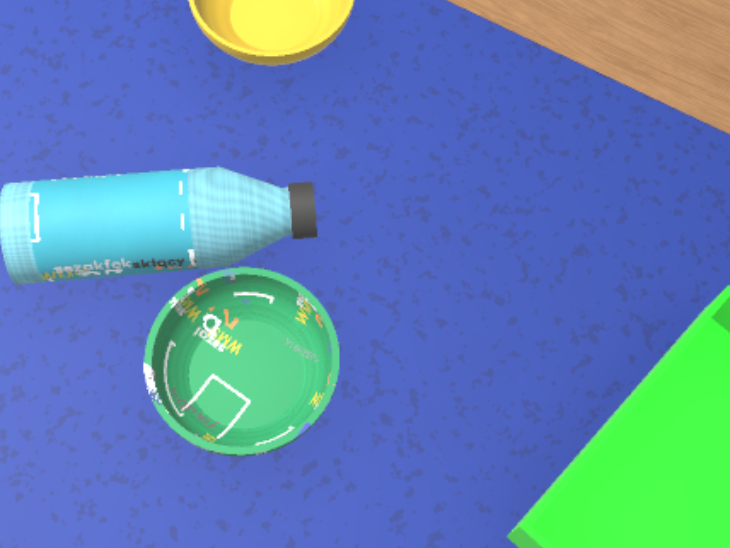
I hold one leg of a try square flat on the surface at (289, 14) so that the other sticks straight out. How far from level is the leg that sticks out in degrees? 90°
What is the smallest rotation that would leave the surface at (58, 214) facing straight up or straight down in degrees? 7°
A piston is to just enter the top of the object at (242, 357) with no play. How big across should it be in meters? 0.090m
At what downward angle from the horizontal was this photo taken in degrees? 68°
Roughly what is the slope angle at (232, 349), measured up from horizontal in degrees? 0°
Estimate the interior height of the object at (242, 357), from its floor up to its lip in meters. 0.028m
